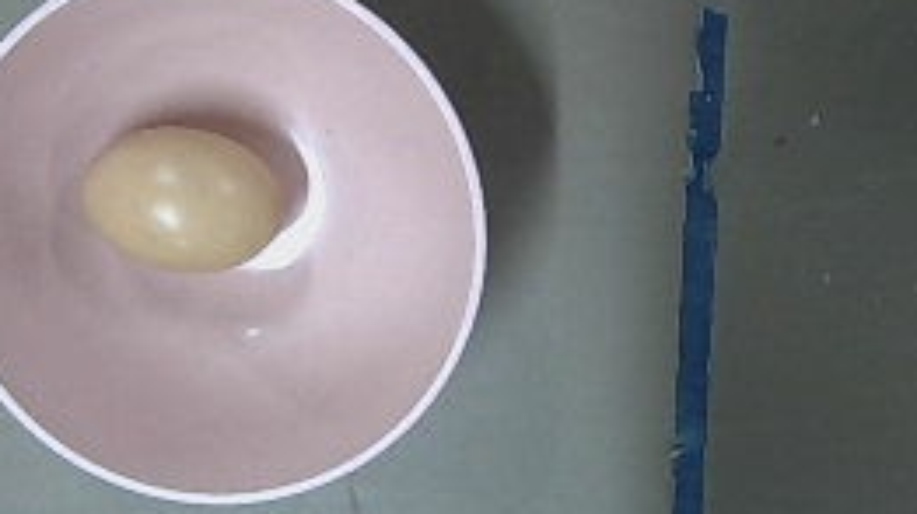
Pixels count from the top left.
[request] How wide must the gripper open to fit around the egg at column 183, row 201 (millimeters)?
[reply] That'd be about 58 millimeters.
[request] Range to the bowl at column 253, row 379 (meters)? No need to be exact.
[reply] I'd estimate 0.49 meters.
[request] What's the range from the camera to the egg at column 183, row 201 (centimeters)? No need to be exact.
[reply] 47 centimeters.
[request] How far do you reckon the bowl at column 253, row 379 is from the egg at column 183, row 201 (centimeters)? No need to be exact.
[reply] That's roughly 6 centimeters.
